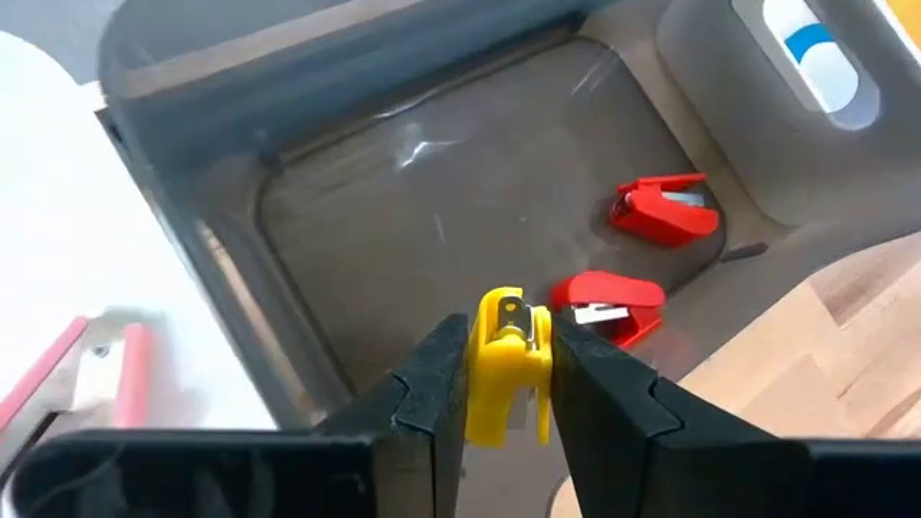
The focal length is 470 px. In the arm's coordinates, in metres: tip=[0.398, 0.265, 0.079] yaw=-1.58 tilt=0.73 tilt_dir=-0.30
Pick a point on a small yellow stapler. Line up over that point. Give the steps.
Small yellow stapler: pixel (502, 359)
Where the gripper would land: (506, 344)
Offset right in the image ≈ -0.007 m
Offset up in the image ≈ -0.005 m
Image right, in the arm's axes = (cos(yaw), sin(yaw)) = (cos(-1.58), sin(-1.58)) = (-0.009, -1.000)
Image up, in the arm's axes = (-sin(yaw), cos(yaw)) = (1.000, -0.009)
Move = offset right × image right + offset up × image up = -0.007 × (-0.009, -1.000) + (-0.005) × (1.000, -0.009) = (-0.005, 0.007) m
Target = tip + move = (0.398, 0.265) + (-0.005, 0.007) = (0.393, 0.272) m
Length of the move = √((-0.005)² + 0.007²) = 0.009 m
Lined up before moving (within 0.02 m)? 0.009 < 0.02, so yes
